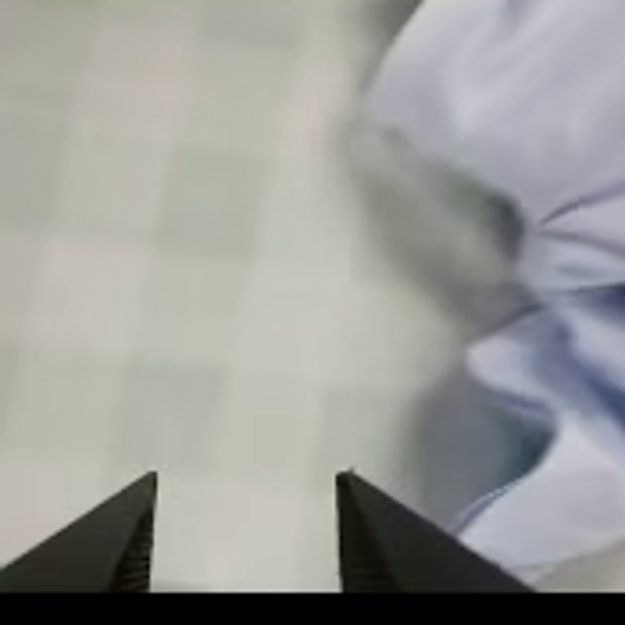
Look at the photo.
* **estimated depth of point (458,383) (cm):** 32.1
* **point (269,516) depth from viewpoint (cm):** 30.7
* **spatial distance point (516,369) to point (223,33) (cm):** 17.0
